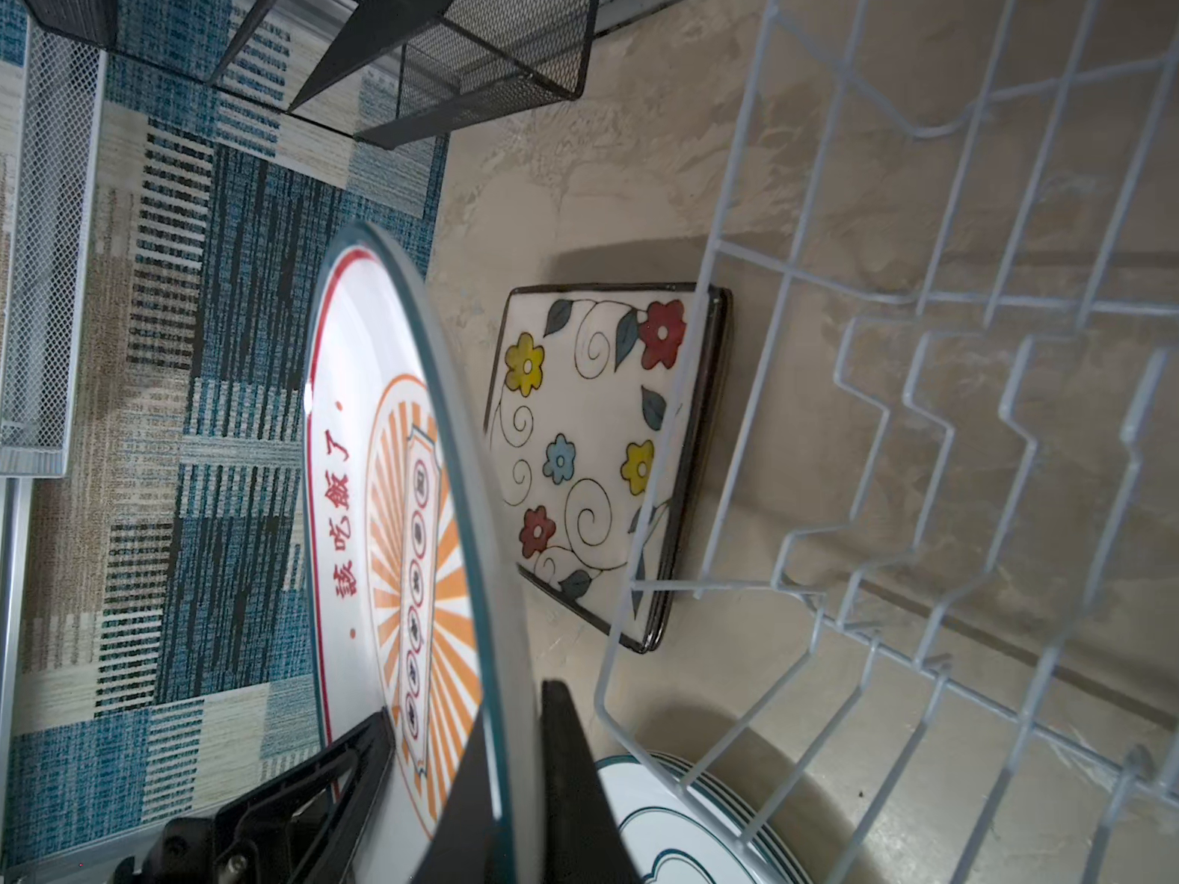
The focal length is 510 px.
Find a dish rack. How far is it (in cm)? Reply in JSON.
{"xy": [899, 309], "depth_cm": 25.6}
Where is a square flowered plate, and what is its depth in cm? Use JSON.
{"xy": [590, 356], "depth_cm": 37.7}
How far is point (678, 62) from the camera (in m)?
0.375
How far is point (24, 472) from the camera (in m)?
0.504
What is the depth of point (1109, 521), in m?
0.197
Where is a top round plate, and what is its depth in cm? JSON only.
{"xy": [421, 643], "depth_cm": 16.1}
